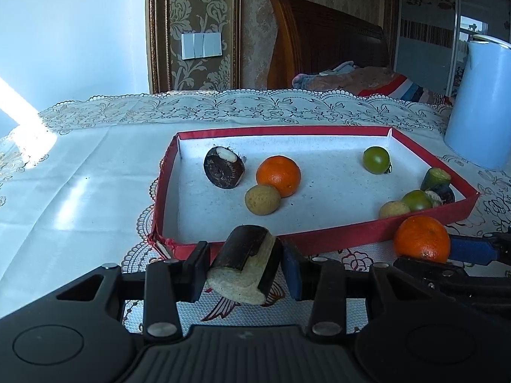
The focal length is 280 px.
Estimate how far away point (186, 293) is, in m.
0.10
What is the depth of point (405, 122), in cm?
52.2
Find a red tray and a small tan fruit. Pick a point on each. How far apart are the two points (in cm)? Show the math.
Red tray: pixel (323, 243), depth ≈ 20.1 cm
Small tan fruit: pixel (262, 199), depth ≈ 24.1 cm
Gap in the image plane ≈ 5.4 cm
Depth gap = 24.1 - 20.1 = 4.0 cm
Straight-line distance = sqrt(gap in the image plane^2 + depth gap^2) = sqrt(5.4^2 + 4.0^2) = 6.7 cm
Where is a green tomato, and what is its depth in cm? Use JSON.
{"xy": [376, 159], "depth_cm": 31.0}
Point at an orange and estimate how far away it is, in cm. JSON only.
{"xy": [278, 175], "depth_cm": 26.4}
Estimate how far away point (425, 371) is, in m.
0.04
